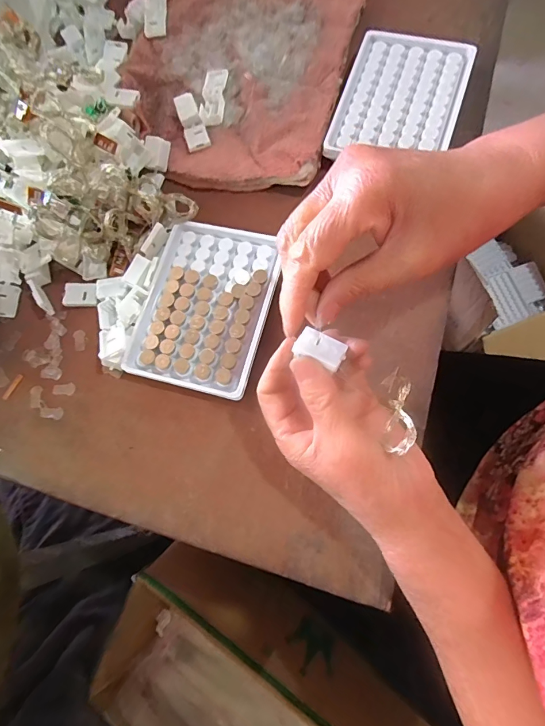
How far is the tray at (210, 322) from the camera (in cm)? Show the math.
Edge pixels: (227, 229), (180, 387)
Actual span ≈ 12.5 cm
Apparent span = √((227 − 180)² + (387 − 229)²) = 165 px
Focal length ≈ 410 px
Depth = focal length × actual span ÷ apparent span = 410 × 12.5 ÷ 165 = 31.1 cm
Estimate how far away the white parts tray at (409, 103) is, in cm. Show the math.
Edge pixels: (323, 155), (475, 46)
Actual span ≈ 15.8 cm
Apparent span = √((475 − 323)² + (155 − 46)²) = 187 px
Depth = focal length × actual span ÷ apparent span = 410 × 15.8 ÷ 187 = 34.6 cm
